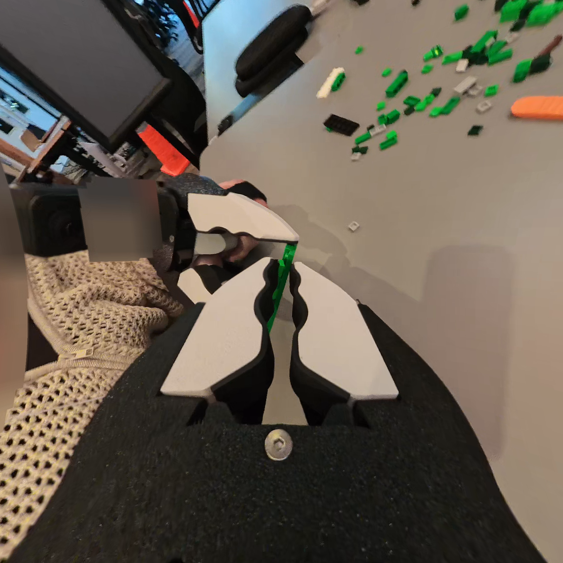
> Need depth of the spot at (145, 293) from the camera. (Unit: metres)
I'd estimate 0.361 metres.
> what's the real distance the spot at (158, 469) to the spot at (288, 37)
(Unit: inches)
I'd say 27.0 inches.
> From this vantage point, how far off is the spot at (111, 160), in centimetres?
The spot at (111, 160) sits about 278.8 centimetres away.
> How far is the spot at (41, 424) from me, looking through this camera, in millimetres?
The camera is 183 millimetres from the spot at (41, 424).
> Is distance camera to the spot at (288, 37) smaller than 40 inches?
yes
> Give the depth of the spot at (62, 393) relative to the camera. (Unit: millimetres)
It's about 201 millimetres away.
